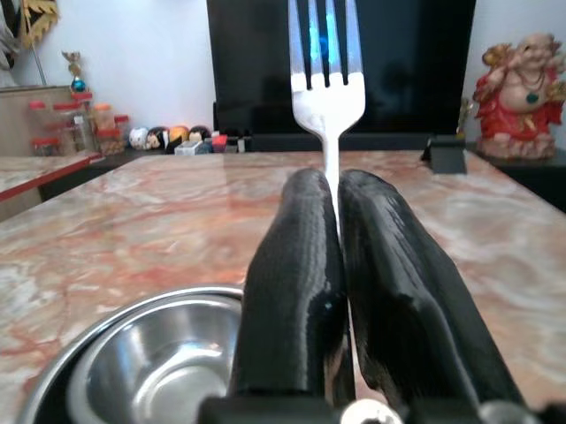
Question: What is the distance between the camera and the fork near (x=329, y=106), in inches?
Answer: roughly 4.6 in

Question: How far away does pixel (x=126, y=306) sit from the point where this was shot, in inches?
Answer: roughly 10.8 in

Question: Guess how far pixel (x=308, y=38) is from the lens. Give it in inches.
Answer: roughly 4.7 in

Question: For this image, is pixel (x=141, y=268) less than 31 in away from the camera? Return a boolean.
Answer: true

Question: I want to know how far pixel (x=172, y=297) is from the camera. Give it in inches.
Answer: roughly 11.1 in

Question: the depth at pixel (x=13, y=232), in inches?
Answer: roughly 21.2 in

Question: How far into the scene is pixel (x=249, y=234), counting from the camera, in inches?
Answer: roughly 19.0 in

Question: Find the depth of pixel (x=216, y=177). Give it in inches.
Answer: roughly 29.7 in

